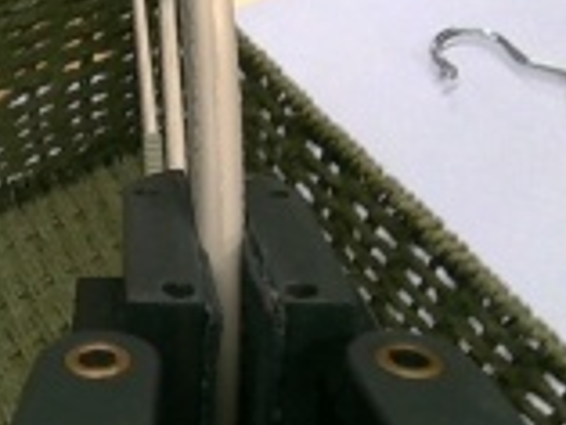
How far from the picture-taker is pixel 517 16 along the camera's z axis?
51.9 cm

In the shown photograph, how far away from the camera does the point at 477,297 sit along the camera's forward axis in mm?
237

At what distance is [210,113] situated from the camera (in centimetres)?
8.9

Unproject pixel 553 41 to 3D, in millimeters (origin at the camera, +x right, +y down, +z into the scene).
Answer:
(156, -103, 504)

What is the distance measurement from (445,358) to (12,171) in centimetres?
32.6

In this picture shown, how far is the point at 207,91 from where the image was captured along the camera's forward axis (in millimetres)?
89

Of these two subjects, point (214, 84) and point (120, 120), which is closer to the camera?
point (214, 84)

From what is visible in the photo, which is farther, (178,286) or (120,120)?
(120,120)

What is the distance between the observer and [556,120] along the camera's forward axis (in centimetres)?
45.9

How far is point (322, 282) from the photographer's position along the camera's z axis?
0.278 ft

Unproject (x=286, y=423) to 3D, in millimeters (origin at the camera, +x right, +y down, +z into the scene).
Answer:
(0, 22, 83)

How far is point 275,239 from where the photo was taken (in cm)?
9.3

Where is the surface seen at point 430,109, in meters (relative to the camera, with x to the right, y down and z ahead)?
(0.078, -0.057, 0.455)

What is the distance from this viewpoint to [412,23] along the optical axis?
505 mm

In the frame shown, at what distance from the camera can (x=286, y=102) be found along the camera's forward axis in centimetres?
28.0

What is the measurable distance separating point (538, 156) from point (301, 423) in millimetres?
382

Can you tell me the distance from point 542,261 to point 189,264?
1.103ft

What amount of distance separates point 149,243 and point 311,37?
1.356 ft

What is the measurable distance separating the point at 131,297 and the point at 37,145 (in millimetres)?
310

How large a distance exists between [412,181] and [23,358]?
0.214 metres
